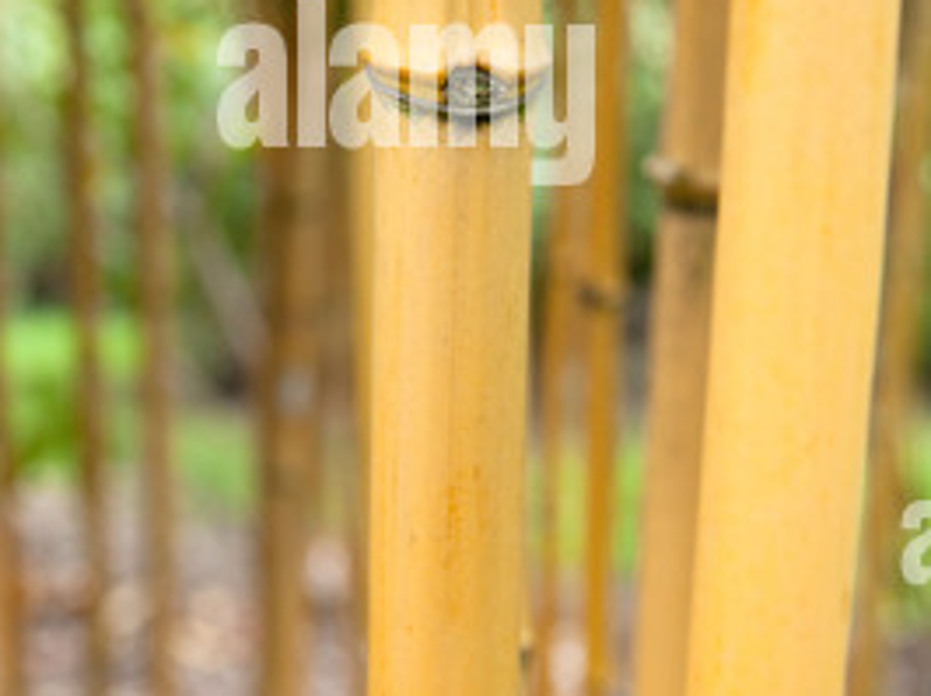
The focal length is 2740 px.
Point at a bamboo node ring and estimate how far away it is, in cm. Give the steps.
Location: (460, 92)
Opposite edges: (372, 85), (537, 96)
Size in the image = √((537 - 372)² + (96 - 85)²) = 165 px
Real size ≈ 5.2 cm
Depth = focal length · real size / size in the image = 2740 · 5.2 / 165 = 86.4 cm
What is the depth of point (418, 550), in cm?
88.5
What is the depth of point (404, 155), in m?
0.871
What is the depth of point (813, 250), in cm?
86.8
